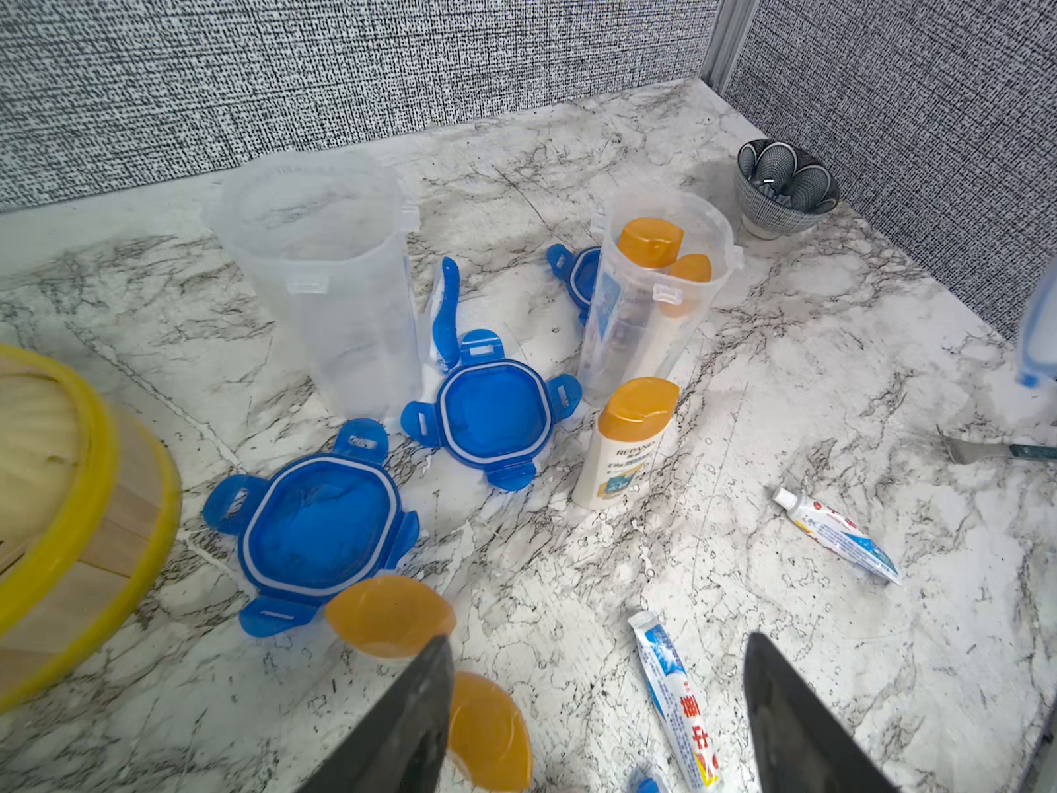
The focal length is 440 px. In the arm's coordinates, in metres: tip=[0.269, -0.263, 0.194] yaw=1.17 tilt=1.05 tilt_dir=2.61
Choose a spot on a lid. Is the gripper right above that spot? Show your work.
Lid: at (639, 411)
Where the gripper would land: (520, 687)
Offset right in the picture ≈ 0.039 m
Offset up in the picture ≈ 0.102 m
Picture right, in the arm's axes = (cos(yaw), sin(yaw)) = (cos(1.17), sin(1.17)) = (0.390, 0.921)
Picture up, in the arm's axes = (-sin(yaw), cos(yaw)) = (-0.921, 0.390)
Move = offset right × picture right + offset up × picture up = 0.039 × (0.390, 0.921) + 0.102 × (-0.921, 0.390) = (-0.079, 0.076) m
Goal = tip + move = (0.269, -0.263) + (-0.079, 0.076) = (0.190, -0.187) m
Length of the move = √((-0.079)² + 0.076²) = 0.110 m
Lined up (within 0.02 m)? 0.110 ≥ 0.02, so no
